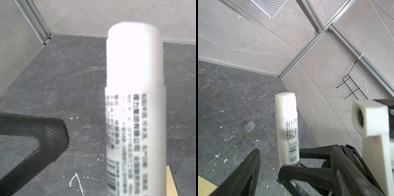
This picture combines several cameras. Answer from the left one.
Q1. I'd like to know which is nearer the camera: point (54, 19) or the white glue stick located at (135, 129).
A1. The white glue stick located at (135, 129) is closer to the camera.

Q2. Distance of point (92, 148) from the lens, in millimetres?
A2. It's 406 millimetres away.

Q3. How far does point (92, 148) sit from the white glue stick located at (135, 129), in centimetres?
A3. Approximately 35.4 centimetres.

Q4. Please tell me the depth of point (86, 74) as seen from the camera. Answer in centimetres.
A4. 55.9 centimetres or so.

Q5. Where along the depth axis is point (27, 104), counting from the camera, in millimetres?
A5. 570 millimetres.

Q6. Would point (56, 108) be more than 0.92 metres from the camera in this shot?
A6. No.

